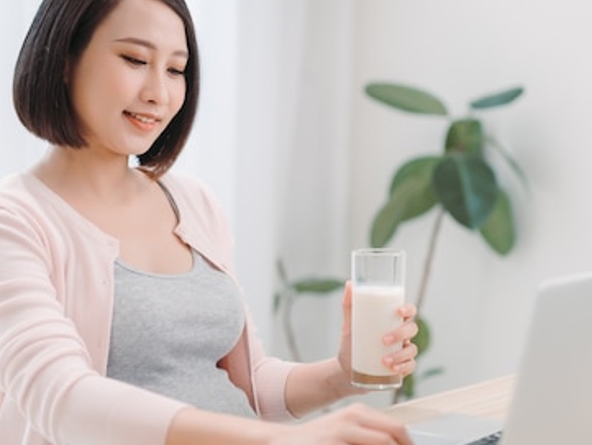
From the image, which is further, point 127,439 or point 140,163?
point 140,163

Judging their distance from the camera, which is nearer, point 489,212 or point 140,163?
point 140,163

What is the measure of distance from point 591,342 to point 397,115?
2.37 metres

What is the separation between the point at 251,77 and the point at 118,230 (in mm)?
1641

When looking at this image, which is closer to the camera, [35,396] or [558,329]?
[558,329]

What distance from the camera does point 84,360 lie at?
131 centimetres

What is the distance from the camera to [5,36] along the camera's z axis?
2.46 m

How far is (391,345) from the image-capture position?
132cm

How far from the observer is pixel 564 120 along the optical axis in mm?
3017

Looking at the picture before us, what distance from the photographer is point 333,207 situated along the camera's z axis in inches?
137

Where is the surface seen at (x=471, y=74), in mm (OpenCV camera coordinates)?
(480, -403, 3222)

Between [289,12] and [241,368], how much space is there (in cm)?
179

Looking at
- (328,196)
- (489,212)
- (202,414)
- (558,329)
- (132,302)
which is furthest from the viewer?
(328,196)

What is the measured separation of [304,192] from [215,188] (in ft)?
1.70

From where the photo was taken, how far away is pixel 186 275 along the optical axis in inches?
63.3

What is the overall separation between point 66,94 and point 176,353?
37cm

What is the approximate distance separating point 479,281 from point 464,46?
0.65 m

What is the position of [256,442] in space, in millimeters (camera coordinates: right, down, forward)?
(-37, 208, 1132)

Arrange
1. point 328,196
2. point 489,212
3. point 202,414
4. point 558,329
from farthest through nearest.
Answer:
point 328,196
point 489,212
point 202,414
point 558,329

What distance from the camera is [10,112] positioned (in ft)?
8.09

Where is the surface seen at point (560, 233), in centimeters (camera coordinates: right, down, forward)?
(68, 3, 305)

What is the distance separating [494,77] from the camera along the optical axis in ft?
10.4

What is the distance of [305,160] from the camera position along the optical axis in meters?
3.47
